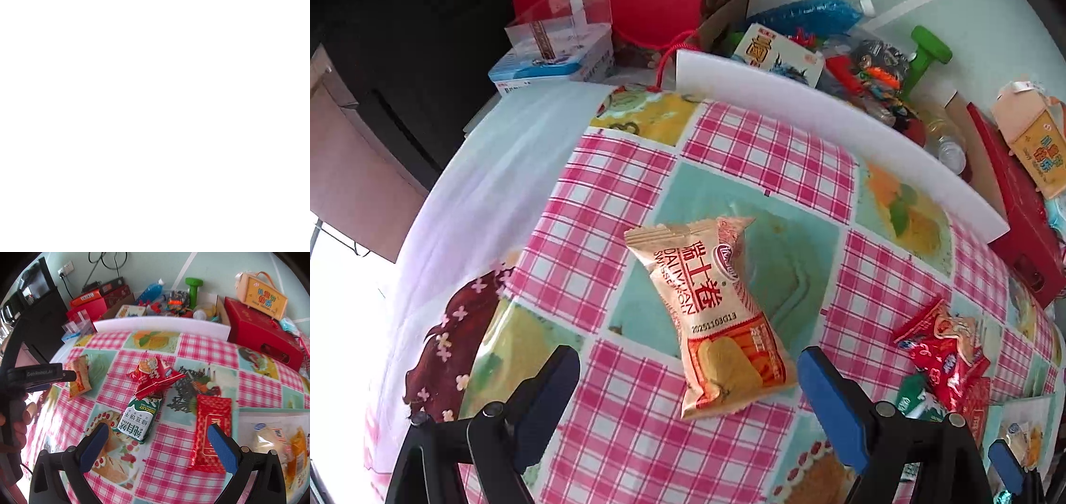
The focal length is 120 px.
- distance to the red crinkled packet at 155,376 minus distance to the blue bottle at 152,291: -8.4 inches
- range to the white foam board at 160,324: 10.5 inches
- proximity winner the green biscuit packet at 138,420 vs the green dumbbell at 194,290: The green biscuit packet
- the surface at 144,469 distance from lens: 5.5 inches
